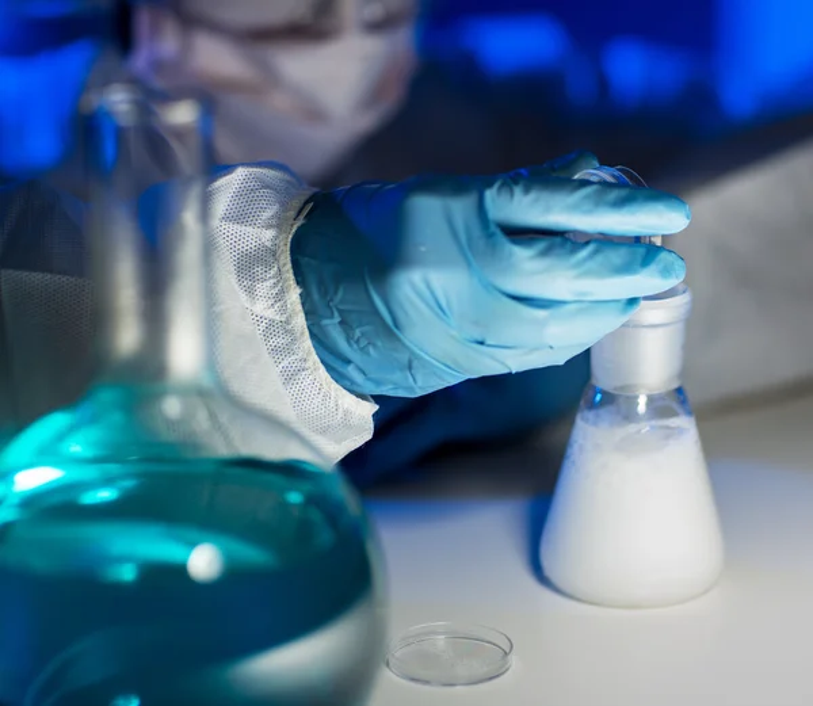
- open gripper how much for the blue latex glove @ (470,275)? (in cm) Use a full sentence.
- For the blue latex glove @ (470,275), the width is 8.4 centimetres.
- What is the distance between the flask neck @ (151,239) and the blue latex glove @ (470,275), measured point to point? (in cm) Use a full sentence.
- The distance from the flask neck @ (151,239) to the blue latex glove @ (470,275) is 21.8 centimetres.
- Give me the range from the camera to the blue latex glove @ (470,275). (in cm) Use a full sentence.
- Looking through the camera, the blue latex glove @ (470,275) is about 78.0 centimetres away.
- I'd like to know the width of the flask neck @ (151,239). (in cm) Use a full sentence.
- The width across the flask neck @ (151,239) works out to 3.6 centimetres.
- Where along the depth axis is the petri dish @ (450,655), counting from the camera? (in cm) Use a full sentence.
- The petri dish @ (450,655) is at a depth of 78.1 centimetres.
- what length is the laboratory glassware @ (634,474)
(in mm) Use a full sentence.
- The longest side of the laboratory glassware @ (634,474) is approximately 186 millimetres.
